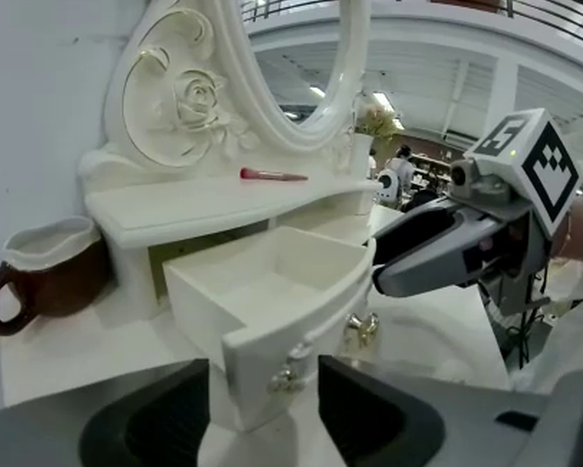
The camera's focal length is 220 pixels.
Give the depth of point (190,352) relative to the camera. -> 13.2 centimeters or so.
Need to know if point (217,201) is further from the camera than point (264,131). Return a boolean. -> False
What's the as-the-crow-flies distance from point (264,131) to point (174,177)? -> Estimated: 16.8 centimeters.
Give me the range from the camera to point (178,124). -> It's roughly 21.0 centimeters from the lens.
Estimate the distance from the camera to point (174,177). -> Looks like 23.3 centimeters.
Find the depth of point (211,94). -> Around 21.7 centimeters.
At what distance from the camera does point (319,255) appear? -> Close to 21.6 centimeters.
